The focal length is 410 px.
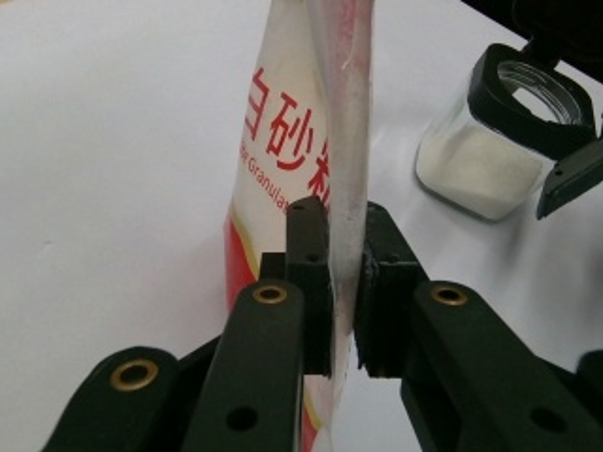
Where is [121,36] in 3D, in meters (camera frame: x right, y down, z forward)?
(-0.127, -0.133, 0.283)

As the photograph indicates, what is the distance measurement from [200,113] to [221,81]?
0.04 m

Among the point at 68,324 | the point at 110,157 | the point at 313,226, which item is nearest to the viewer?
the point at 313,226

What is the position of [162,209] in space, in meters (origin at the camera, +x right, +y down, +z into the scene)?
(-0.074, -0.009, 0.218)

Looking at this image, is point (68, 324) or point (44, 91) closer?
point (68, 324)

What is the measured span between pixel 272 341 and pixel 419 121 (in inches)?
12.06

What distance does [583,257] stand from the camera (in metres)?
0.30

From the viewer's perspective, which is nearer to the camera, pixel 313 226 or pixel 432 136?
pixel 313 226

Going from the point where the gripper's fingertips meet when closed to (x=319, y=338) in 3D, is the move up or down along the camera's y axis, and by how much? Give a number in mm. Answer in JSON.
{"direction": "down", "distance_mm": 21}

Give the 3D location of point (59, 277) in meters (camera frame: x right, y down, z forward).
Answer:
(-0.110, 0.023, 0.182)

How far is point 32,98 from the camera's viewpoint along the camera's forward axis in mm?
231

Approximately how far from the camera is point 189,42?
30.1 cm

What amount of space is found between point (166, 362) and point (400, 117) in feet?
1.00

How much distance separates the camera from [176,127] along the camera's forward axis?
0.827ft

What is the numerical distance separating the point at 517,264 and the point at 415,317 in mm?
239

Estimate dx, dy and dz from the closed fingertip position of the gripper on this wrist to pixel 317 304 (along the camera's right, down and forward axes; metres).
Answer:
(-0.004, 0.014, -0.030)

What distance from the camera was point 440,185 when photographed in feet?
0.91

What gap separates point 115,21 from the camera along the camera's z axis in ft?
0.95

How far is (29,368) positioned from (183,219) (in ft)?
0.31

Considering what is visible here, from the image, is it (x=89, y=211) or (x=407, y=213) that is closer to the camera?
(x=89, y=211)

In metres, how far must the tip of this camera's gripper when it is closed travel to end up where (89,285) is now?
0.13

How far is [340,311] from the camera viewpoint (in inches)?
3.39

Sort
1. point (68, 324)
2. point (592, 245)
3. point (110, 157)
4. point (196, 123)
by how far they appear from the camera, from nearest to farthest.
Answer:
point (68, 324) < point (110, 157) < point (196, 123) < point (592, 245)

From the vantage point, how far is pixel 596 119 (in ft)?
1.38

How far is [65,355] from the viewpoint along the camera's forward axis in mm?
167

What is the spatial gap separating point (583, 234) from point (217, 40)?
0.32 metres

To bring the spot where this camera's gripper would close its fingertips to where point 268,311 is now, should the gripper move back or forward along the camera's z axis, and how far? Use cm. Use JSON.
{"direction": "back", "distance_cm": 4.2}
